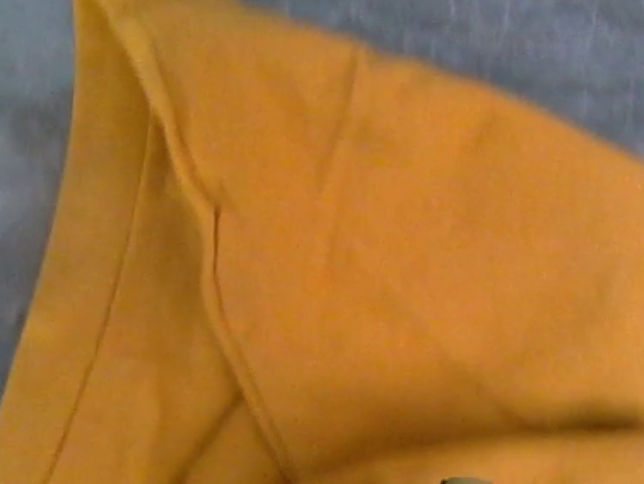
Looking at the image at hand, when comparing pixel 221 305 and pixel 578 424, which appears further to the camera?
pixel 578 424

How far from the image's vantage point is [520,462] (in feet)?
0.519

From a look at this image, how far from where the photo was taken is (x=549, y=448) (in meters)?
0.164

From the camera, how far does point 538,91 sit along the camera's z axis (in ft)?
0.601

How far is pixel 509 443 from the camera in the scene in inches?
6.41

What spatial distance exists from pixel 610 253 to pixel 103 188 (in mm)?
121

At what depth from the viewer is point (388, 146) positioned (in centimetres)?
14.9

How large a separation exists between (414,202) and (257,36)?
0.050 m

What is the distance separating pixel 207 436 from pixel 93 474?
0.028 m

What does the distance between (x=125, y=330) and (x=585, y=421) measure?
0.119 metres

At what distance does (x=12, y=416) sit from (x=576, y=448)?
13.4cm

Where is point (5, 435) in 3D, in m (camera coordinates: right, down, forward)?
(-0.070, 0.043, 0.147)

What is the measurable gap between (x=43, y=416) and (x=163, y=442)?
0.091 feet

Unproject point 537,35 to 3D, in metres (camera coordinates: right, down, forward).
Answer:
(0.057, -0.055, 0.180)

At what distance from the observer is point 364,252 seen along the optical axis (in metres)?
0.154

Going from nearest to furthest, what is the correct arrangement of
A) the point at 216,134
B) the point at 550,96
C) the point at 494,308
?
the point at 216,134
the point at 494,308
the point at 550,96

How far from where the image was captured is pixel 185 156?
0.140 m

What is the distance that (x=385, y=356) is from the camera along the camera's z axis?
16.0cm

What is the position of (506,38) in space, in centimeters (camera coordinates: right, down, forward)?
(4.8, -5.3, 17.8)

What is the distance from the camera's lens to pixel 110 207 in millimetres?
149

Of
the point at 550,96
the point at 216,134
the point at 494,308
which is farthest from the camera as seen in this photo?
the point at 550,96

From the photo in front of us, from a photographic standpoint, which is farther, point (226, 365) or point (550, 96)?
point (550, 96)

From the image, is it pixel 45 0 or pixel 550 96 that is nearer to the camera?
pixel 45 0
